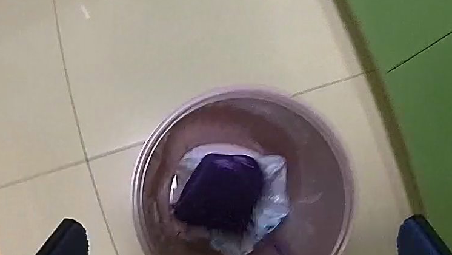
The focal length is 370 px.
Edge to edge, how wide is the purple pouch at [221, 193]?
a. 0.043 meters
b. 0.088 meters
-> b
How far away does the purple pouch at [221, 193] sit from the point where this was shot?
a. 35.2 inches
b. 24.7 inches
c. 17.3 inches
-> c
